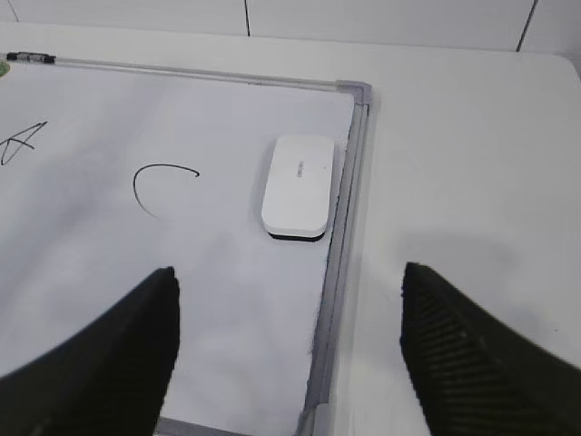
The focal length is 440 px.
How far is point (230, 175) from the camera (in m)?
0.48
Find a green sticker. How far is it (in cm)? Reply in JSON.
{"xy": [4, 67], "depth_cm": 64.1}
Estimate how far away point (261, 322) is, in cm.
36.3
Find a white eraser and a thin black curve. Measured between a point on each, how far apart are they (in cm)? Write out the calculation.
White eraser: at (297, 195), depth ≈ 42.0 cm
Thin black curve: at (152, 165), depth ≈ 49.4 cm
Gap across the image ≈ 16.3 cm
Depth gap = 49.4 - 42.0 = 7.4 cm
Straight-line distance = √(gap across the image² + depth gap²) = √(16.3² + 7.4²) = 17.9 cm
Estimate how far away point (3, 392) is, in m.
0.07
